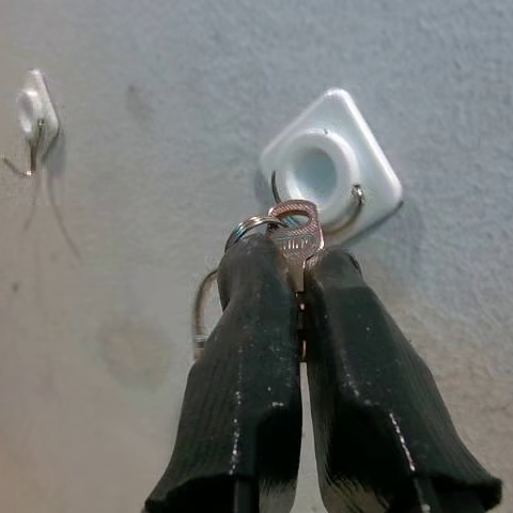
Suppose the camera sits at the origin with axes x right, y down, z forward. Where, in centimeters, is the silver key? (0.8, -0.3, 12.3)
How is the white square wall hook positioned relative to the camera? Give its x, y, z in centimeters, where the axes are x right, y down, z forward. (1.8, -3.0, 14.1)
